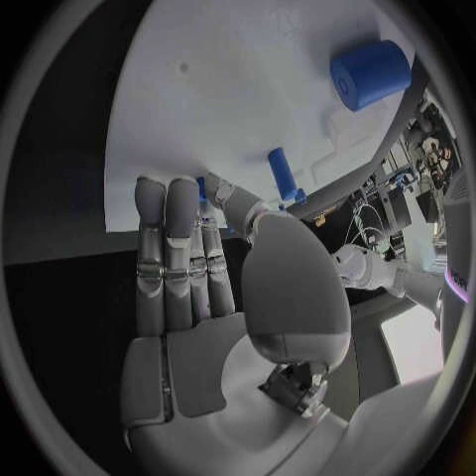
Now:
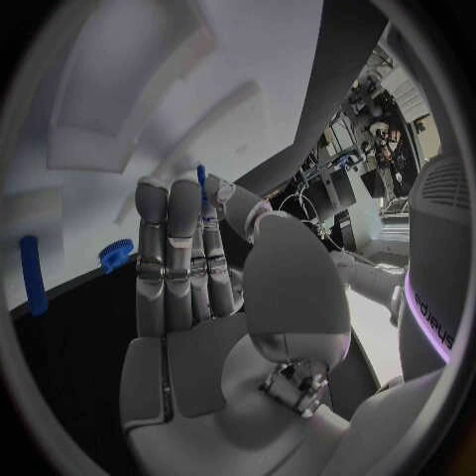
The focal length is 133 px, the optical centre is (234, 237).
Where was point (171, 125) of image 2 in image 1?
[342, 143]
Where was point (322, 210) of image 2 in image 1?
[380, 231]
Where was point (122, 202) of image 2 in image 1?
[295, 173]
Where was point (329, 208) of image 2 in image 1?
[386, 229]
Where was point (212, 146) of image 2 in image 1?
[343, 157]
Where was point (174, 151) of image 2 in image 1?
[333, 154]
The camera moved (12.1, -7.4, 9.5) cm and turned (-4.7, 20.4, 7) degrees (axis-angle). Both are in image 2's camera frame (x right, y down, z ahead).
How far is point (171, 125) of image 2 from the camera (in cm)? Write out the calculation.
Same point in image 1: (342, 143)
Lens distortion: too large to triangulate
Depth by eye ≈ 6.7 cm
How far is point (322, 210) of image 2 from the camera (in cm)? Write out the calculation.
Same point in image 1: (380, 231)
Lens distortion: too large to triangulate
Depth by eye ≈ 109.4 cm
